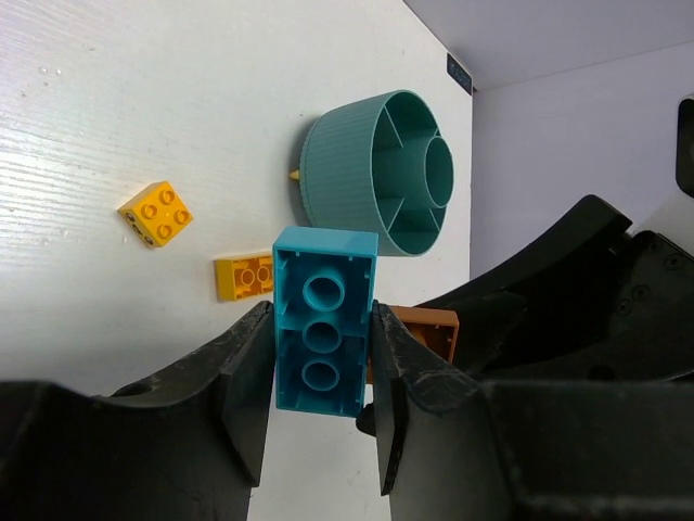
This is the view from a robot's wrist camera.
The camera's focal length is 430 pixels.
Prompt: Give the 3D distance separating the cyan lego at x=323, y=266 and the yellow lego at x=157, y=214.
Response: 181 mm.

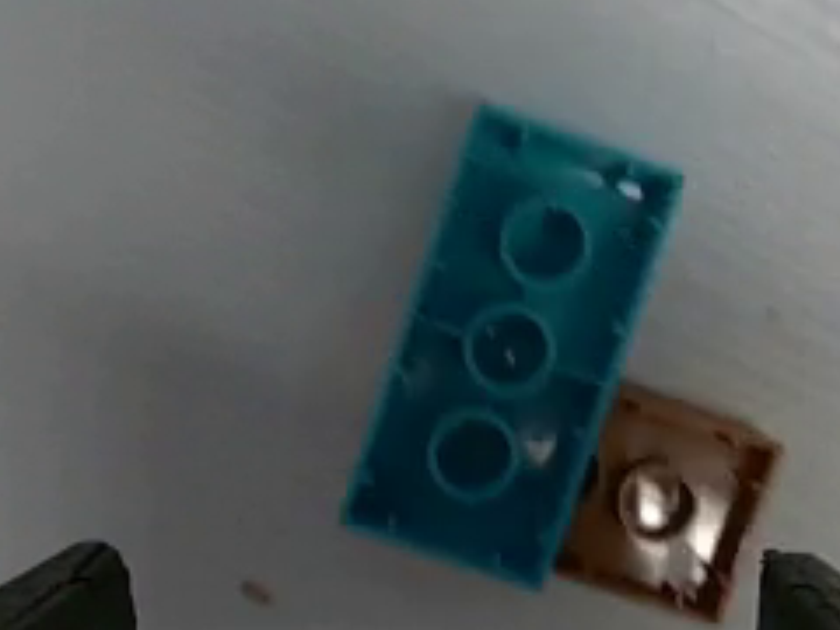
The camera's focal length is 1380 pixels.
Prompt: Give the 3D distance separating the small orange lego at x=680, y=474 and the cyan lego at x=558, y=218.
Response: 49 mm.

